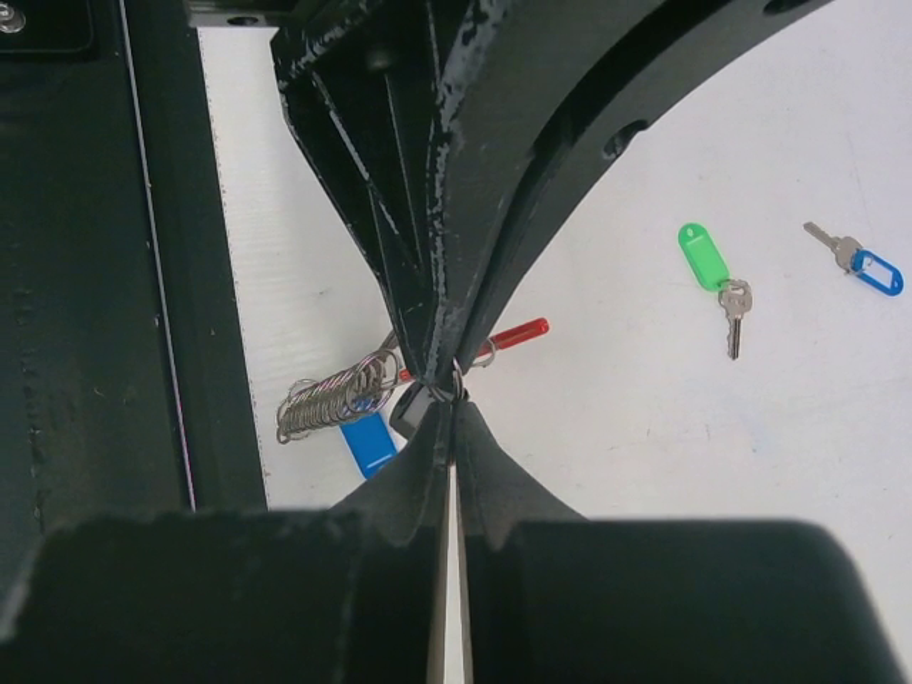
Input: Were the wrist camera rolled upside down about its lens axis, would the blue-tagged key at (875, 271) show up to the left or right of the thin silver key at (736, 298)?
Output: Left
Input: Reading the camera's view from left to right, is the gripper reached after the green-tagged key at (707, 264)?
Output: No
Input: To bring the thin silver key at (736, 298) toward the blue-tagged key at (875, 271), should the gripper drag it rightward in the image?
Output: Yes
